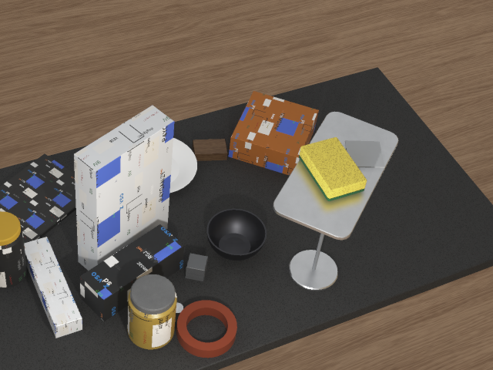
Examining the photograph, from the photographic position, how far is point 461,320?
293.9cm

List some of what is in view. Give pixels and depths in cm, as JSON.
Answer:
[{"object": "block", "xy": [196, 267], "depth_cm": 184.8}]

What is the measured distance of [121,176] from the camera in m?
1.699

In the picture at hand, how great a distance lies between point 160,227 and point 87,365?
30.0 centimetres

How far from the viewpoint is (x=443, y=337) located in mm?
2891

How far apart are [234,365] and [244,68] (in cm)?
127.0

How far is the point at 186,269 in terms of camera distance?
188.6 cm

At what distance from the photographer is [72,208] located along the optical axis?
1.948 m

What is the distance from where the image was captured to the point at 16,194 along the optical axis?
1.957m

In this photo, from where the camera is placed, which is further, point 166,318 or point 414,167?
point 414,167

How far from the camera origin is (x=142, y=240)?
1.834 metres

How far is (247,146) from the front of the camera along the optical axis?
2058mm

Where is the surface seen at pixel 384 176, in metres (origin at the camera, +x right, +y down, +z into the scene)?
(0.297, -0.017, 2.107)

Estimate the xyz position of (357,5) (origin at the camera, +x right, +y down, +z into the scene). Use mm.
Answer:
(449, -723, 3938)

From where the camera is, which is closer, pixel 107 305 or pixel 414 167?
pixel 107 305

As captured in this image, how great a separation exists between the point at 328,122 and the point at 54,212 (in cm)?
57.8

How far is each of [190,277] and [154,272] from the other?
0.275 ft

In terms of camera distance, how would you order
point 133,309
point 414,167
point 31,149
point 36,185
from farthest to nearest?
point 31,149
point 414,167
point 36,185
point 133,309
